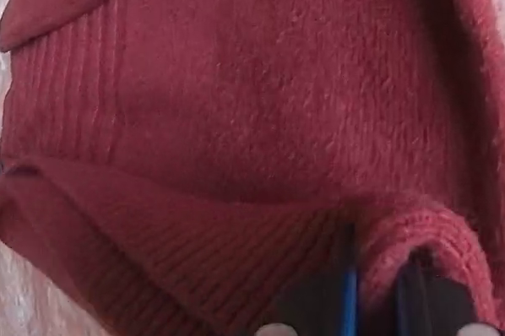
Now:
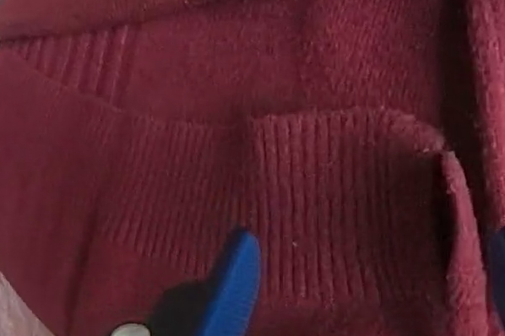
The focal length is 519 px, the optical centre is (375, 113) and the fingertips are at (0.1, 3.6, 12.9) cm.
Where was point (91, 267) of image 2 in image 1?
[115, 234]
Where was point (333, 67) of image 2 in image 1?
out of view
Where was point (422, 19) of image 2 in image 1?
out of view
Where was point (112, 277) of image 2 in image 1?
[139, 235]
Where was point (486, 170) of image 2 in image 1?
[457, 3]
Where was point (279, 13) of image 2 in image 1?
out of view
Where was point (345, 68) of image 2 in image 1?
out of view
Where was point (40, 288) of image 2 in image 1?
[79, 275]
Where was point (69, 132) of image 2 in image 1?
[83, 114]
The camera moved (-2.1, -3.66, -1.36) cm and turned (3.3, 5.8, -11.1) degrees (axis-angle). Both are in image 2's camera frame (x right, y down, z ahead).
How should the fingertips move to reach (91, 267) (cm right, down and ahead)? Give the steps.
In image 1: (115, 234)
Lens distortion: too large to triangulate
Depth: about 24.8 cm
Right of the camera: about -15.8 cm
Down from the camera: about 8.5 cm
From the fingertips = (right, down, depth) - fingertips = (-15.8, 8.5, 24.8) - (0.1, 3.6, 12.9) = (-15.9, 4.9, 11.9) cm
Is that point where the fingertips would close? no
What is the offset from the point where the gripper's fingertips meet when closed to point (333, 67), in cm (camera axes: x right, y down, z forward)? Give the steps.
In image 1: out of view, so can't triangulate
Depth: about 21.0 cm
Right of the camera = (x - centre x) * depth / focal length = (333 - 375) * 21.0 / 519 = -1.7 cm
Down from the camera = (y - centre y) * depth / focal length = (67 - 113) * 21.0 / 519 = -1.9 cm
From the fingertips = (right, down, depth) - fingertips = (-1.7, -1.9, 21.0) - (0.1, 3.6, 12.9) = (-1.8, -5.5, 8.1) cm
Is that point where the fingertips would close? no
